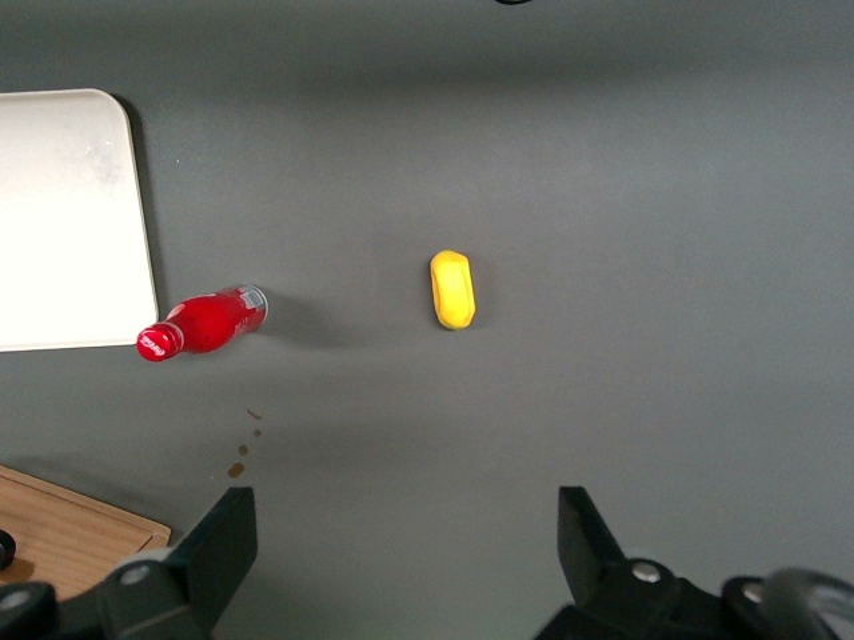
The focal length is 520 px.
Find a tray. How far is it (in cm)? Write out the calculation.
Position in the image: (67, 220)
Edge pixels: (68, 91), (80, 347)
Size in pixels = √((80 - 68)² + (347 - 91)²) = 256 px
Real size ≈ 27.3 cm
Depth = focal length · real size / size in pixels = 520 · 27.3 / 256 = 55.5 cm
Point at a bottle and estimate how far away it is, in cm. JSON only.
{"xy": [204, 324], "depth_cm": 43.2}
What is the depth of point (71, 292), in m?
0.565
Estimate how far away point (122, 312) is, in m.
0.569
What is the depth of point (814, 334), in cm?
57.7
